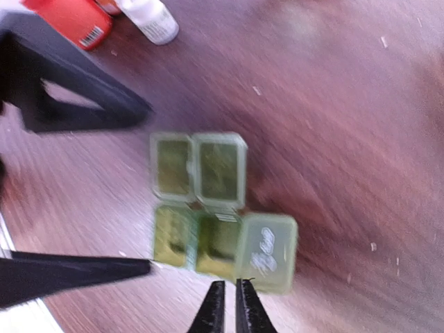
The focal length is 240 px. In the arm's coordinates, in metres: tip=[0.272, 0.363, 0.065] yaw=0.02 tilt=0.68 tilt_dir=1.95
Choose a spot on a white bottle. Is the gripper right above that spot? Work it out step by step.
White bottle: at (153, 20)
Where the gripper would land: (251, 267)
Error right in the image ≈ -0.065 m
Error up in the image ≈ 0.186 m
Image right, in the arm's axes = (cos(yaw), sin(yaw)) = (cos(0.02), sin(0.02)) = (1.000, 0.020)
Image up, in the arm's axes = (-sin(yaw), cos(yaw)) = (-0.020, 1.000)
Move = error right × image right + error up × image up = -0.065 × (1.000, 0.020) + 0.186 × (-0.020, 1.000) = (-0.069, 0.185) m
New position = tip + move = (0.272, 0.363) + (-0.069, 0.185) = (0.203, 0.548) m
Length of the move = √((-0.069)² + 0.185²) = 0.197 m
Lined up (within 0.02 m)? 0.197 ≥ 0.02, so no
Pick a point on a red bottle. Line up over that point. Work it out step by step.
Red bottle: at (70, 20)
Where the gripper would land: (251, 267)
Error right in the image ≈ -0.164 m
Error up in the image ≈ 0.219 m
Image right, in the arm's axes = (cos(yaw), sin(yaw)) = (cos(0.02), sin(0.02)) = (1.000, 0.020)
Image up, in the arm's axes = (-sin(yaw), cos(yaw)) = (-0.020, 1.000)
Move = error right × image right + error up × image up = -0.164 × (1.000, 0.020) + 0.219 × (-0.020, 1.000) = (-0.168, 0.216) m
New position = tip + move = (0.272, 0.363) + (-0.168, 0.216) = (0.104, 0.579) m
Length of the move = √((-0.168)² + 0.216²) = 0.274 m
Lined up already (within 0.02 m)? 0.274 ≥ 0.02, so no
